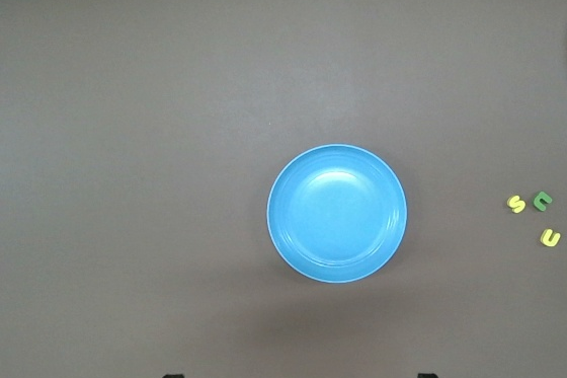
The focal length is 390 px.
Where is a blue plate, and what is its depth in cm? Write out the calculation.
Location: (336, 202)
Endpoints: (267, 213), (406, 213)
Size in pixels = 406 - 267 = 139 px
Actual size: about 19.7 cm
Depth = focal length * actual size / size in pixels = 390 * 19.7 / 139 = 55.3 cm
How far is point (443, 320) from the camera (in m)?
0.612
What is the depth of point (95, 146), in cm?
55.4
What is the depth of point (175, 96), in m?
0.546
